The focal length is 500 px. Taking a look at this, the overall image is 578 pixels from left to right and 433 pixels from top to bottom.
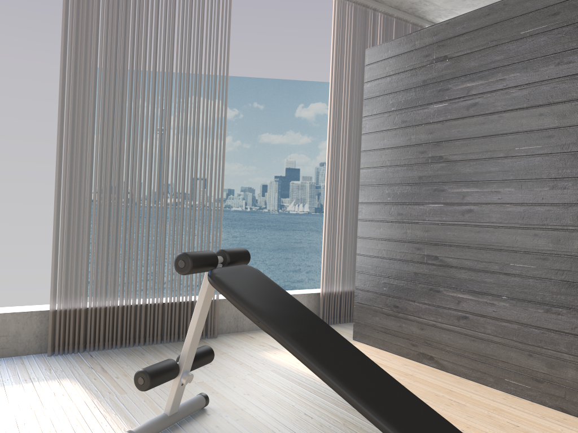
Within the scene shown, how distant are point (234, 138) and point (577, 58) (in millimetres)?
30914

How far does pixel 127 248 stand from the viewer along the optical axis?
126 inches

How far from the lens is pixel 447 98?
306cm

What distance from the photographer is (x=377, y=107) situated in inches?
140

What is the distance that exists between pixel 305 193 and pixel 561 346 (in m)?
30.6

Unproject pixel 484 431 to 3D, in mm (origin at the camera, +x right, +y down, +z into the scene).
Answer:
(846, 931, 2165)

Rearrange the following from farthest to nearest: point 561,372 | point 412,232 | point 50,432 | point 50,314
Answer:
point 412,232 > point 50,314 > point 561,372 > point 50,432

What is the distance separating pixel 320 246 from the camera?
33096 millimetres

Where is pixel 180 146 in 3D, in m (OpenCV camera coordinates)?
(-0.73, -0.47, 3.38)

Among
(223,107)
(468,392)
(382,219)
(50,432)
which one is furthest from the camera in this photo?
(223,107)

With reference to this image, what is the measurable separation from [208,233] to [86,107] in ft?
3.70

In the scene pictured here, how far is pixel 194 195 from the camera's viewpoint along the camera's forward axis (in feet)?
11.3

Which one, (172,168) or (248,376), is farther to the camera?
(172,168)

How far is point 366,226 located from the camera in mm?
3611

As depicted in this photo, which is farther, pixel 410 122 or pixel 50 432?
pixel 410 122

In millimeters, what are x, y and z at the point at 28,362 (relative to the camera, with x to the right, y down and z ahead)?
(-1477, 827, 2838)

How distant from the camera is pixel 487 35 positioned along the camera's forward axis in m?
2.84

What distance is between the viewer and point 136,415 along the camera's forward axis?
7.14 feet

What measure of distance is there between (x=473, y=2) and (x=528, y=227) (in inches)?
98.4

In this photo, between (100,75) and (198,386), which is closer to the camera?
(198,386)

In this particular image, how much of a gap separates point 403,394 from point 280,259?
3125cm

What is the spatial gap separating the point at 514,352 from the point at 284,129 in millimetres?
30954

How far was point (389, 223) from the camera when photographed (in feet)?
11.2
